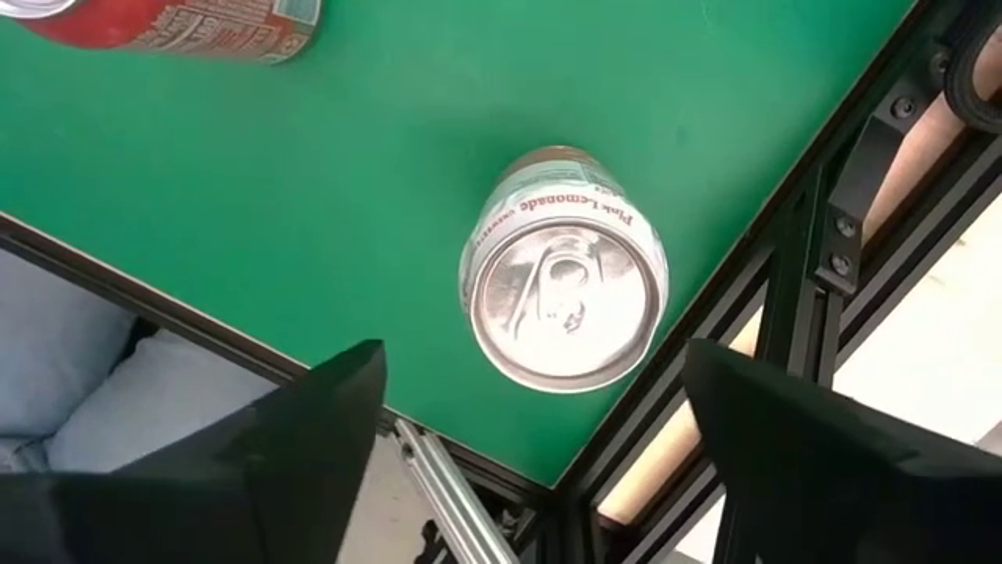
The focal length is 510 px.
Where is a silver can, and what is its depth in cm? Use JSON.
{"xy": [561, 263], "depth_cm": 14.0}
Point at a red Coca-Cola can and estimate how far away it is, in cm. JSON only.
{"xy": [259, 30], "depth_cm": 19.2}
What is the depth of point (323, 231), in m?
0.274
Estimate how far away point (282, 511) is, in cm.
6.6
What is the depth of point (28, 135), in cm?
26.9
